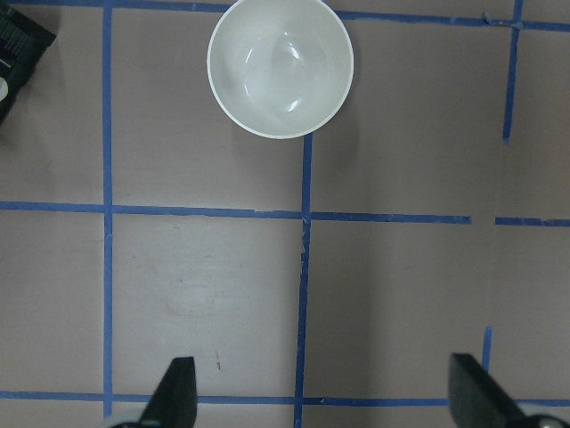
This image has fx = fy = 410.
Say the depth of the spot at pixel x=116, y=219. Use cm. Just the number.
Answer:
49.8
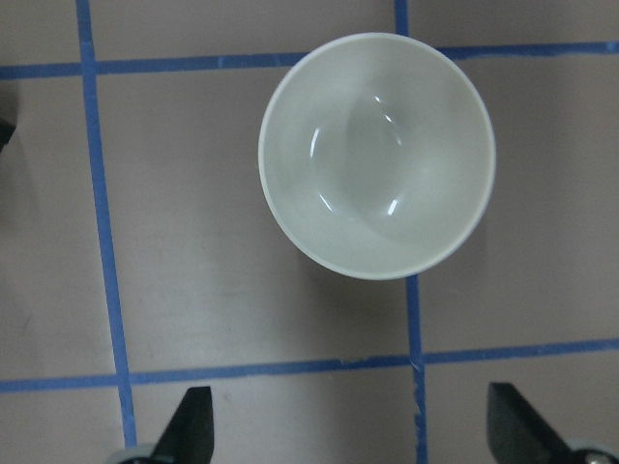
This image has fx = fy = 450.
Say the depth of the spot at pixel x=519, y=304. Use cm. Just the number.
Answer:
35.1
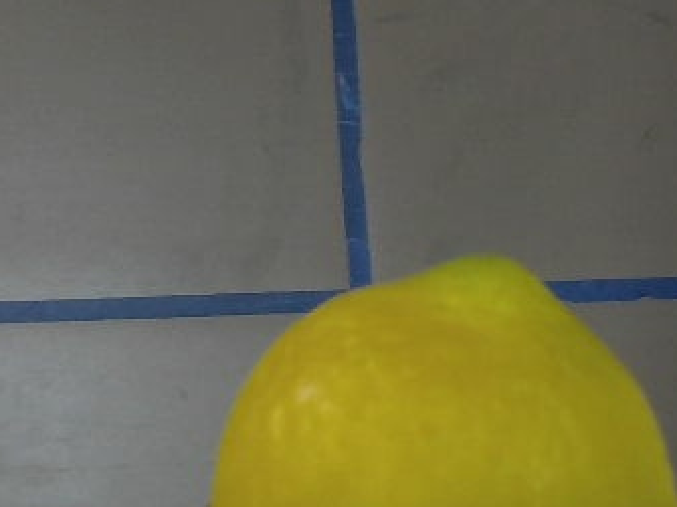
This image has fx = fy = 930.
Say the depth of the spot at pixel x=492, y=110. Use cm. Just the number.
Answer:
39.1
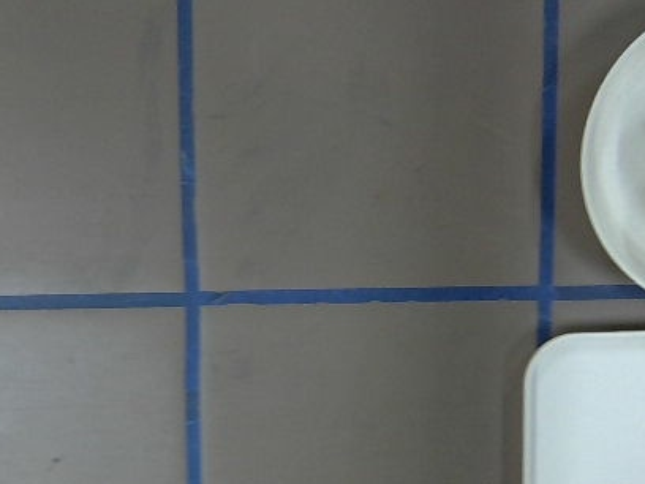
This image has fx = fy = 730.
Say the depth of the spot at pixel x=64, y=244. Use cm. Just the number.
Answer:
48.3
